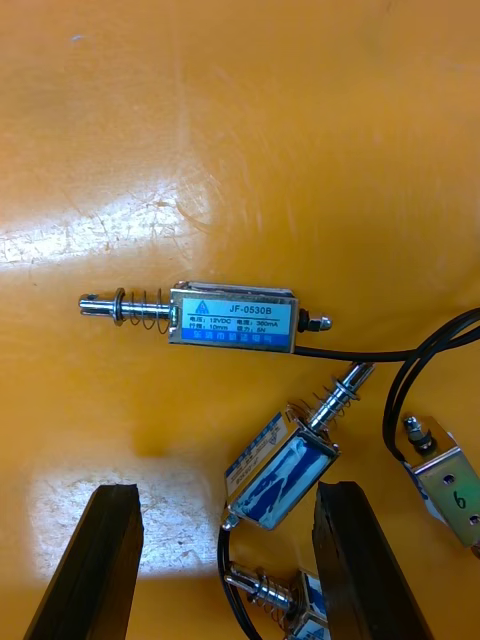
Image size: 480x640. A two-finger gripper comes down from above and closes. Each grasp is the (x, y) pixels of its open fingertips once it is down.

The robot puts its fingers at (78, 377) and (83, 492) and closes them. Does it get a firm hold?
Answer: No

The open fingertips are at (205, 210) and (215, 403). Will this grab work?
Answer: Yes

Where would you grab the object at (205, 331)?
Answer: [[188, 373], [193, 239]]

